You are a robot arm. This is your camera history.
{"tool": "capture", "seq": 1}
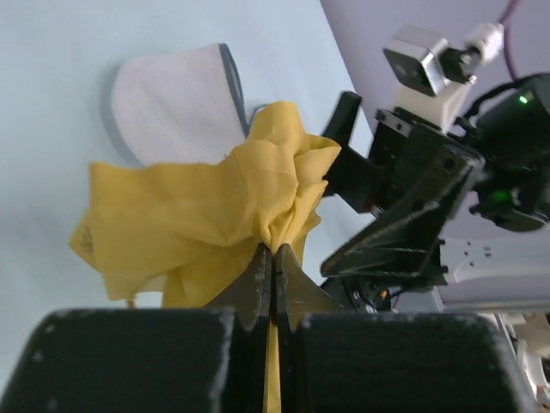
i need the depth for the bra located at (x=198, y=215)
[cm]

15.7

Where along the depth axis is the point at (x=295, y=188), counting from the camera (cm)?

14.6

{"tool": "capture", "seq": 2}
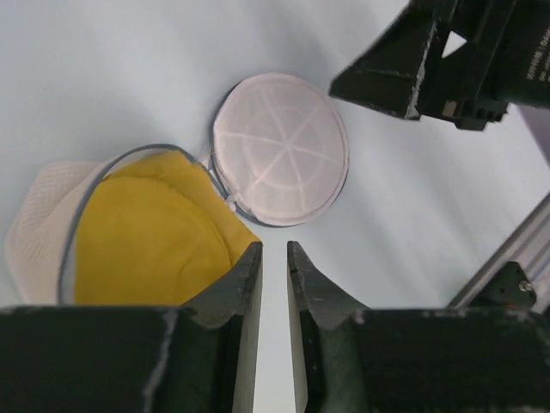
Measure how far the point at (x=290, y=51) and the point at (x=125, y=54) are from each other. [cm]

17.0

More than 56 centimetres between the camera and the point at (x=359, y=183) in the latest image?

no

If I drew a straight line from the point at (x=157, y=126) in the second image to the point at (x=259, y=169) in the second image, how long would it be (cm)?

10.5

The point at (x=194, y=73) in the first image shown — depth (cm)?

36.5

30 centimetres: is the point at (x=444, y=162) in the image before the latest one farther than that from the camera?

no

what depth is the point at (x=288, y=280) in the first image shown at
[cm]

9.7

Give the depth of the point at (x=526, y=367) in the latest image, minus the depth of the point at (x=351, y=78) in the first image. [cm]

-82.6

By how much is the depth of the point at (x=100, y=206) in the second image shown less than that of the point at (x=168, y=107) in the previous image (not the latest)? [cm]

12.4

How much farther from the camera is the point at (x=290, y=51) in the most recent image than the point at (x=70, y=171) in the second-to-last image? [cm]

5.7

